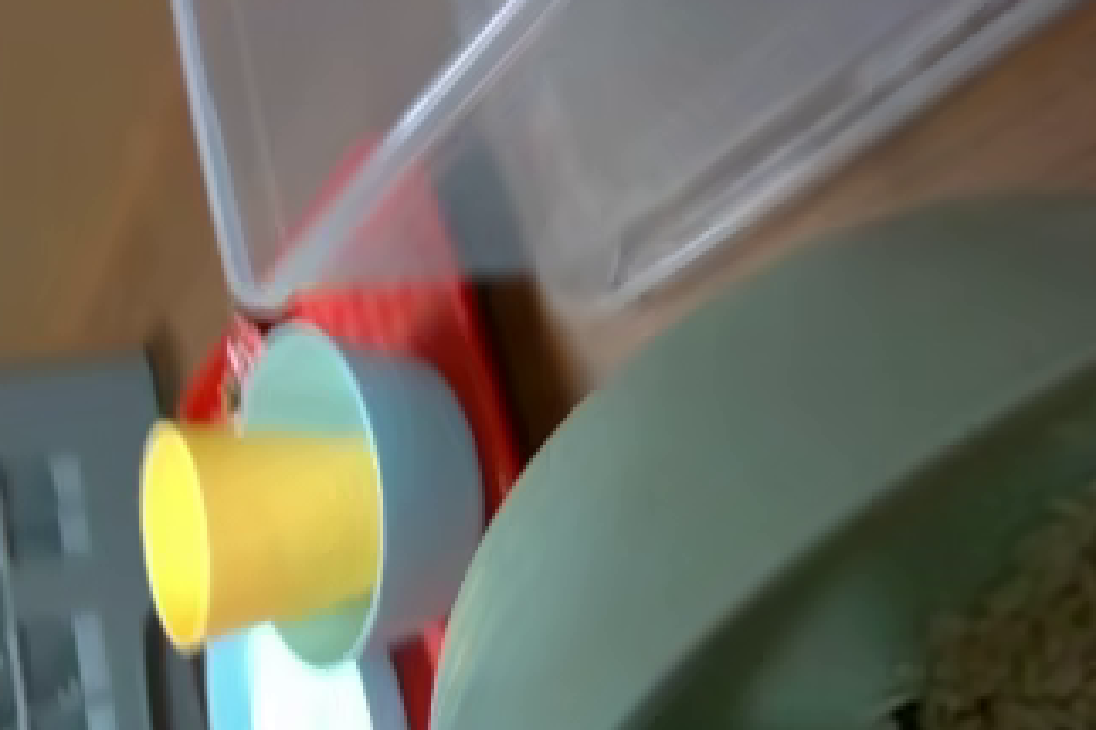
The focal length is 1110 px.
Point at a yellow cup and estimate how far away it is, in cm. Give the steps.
Location: (259, 500)
Edge pixels: (259, 432), (259, 623)
Size in pixels = 623 - 432 = 191 px
Actual size ≈ 6.3 cm
Depth = focal length * actual size / size in pixels = 1110 * 6.3 / 191 = 36.6 cm
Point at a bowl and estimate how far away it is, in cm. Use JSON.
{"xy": [425, 456], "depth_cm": 34.7}
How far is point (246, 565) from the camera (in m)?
0.353
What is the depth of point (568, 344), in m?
0.324
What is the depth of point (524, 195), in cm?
26.3
